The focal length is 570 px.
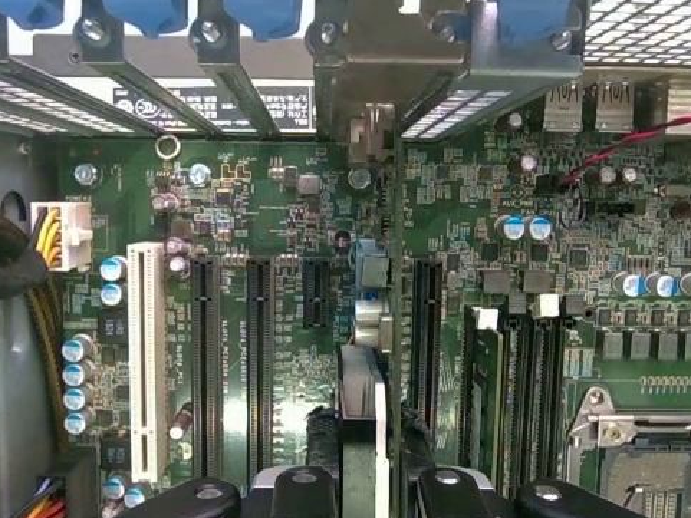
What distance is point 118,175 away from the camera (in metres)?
0.20

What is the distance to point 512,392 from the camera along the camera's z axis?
21.6 centimetres

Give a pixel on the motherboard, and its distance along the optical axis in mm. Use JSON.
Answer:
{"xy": [262, 190], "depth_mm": 206}

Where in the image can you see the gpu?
[359, 422]

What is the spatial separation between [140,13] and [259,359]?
14.6cm

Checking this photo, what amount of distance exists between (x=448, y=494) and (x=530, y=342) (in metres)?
0.12

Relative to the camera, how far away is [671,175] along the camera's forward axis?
0.698ft

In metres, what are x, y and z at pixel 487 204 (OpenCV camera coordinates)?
(0.053, -0.020, 0.211)

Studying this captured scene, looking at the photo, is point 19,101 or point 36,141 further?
point 36,141

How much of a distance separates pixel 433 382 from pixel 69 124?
0.15 metres

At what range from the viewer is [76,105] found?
5.50 inches

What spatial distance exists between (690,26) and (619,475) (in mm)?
165

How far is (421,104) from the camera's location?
0.430 ft

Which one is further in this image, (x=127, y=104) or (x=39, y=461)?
(x=39, y=461)

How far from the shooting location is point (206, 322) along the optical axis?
20.9cm

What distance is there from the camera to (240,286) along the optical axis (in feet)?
0.69

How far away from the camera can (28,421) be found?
7.73 inches

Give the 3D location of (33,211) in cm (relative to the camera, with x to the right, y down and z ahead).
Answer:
(-10.2, -1.6, 18.2)

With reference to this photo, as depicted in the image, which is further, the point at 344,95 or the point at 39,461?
the point at 39,461
